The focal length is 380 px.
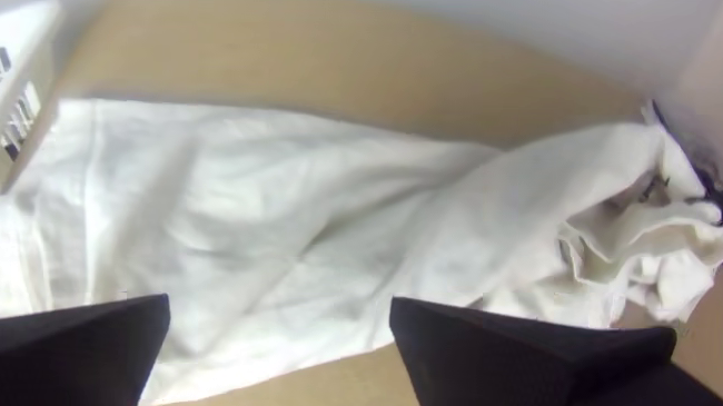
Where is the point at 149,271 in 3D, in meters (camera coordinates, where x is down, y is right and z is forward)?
(0.032, -0.096, 0.155)

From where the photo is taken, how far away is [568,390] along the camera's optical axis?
4.6 cm

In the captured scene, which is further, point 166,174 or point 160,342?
point 166,174

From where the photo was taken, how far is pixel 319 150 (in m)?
0.24

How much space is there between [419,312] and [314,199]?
0.14 metres

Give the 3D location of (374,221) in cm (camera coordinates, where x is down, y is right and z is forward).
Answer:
(1.1, 0.7, 21.7)

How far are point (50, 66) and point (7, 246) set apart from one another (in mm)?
224

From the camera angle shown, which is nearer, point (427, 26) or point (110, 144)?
point (110, 144)

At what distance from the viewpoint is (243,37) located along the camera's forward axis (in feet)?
1.14

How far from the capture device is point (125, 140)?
213 mm

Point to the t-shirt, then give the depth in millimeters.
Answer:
[271,223], 202 millimeters

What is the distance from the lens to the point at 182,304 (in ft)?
0.50

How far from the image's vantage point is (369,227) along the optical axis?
0.21 metres

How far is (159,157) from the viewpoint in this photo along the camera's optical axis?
0.654ft

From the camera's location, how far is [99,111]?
0.747ft

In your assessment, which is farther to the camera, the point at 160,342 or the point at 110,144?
the point at 110,144

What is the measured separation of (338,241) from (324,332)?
0.162 feet

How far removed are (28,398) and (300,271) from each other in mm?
150
